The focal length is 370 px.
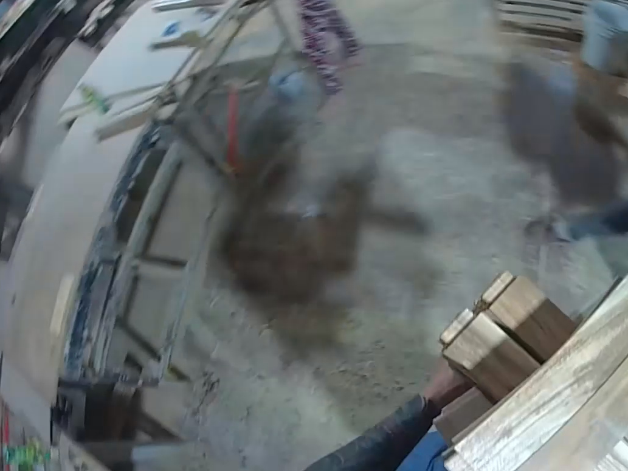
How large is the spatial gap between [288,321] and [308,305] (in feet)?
0.382

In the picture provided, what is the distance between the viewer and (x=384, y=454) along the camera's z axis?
363mm

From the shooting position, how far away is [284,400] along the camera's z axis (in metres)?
1.554

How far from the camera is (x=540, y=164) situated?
1.551 meters

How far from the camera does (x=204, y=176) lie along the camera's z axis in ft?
6.947

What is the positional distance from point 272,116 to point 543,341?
223.3cm

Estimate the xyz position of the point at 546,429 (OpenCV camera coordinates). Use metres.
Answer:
(0.163, 0.139, 0.202)

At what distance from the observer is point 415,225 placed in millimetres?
1729

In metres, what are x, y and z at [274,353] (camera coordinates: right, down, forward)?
(-0.193, 0.531, 1.648)

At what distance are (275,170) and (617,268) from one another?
5.946 ft

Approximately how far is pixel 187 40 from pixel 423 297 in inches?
66.61

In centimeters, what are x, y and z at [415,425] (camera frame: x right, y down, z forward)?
(11.2, 22.1, 38.3)

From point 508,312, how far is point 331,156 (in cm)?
189.1

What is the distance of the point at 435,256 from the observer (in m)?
1.600

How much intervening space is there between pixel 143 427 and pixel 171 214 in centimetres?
116.7

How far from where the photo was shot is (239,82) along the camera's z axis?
233.3 centimetres

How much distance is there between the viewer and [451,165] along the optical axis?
182.1 cm

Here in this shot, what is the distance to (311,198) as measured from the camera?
201.1 centimetres

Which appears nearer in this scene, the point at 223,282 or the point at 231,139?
the point at 223,282
